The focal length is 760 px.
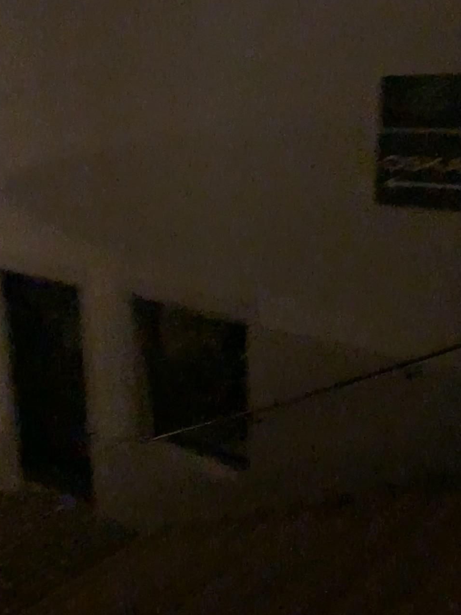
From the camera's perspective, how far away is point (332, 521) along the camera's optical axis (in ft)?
14.9

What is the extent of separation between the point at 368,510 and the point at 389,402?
65 cm

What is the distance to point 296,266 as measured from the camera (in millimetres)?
4877

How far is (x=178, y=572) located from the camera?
4.73 meters

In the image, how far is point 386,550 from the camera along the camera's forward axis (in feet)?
12.2

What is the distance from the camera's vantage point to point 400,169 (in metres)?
4.21

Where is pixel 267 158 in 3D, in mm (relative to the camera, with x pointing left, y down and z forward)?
(-235, -942, 4775)

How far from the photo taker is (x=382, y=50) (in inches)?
162

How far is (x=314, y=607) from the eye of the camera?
3325 mm

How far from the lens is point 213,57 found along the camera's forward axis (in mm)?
4856

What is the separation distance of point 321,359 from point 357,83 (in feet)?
5.76

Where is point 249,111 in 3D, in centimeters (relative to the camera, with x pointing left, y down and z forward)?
(-12, -123, 475)

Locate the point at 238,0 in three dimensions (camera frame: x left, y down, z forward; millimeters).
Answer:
(-52, -1878, 4594)

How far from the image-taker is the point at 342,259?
15.2ft
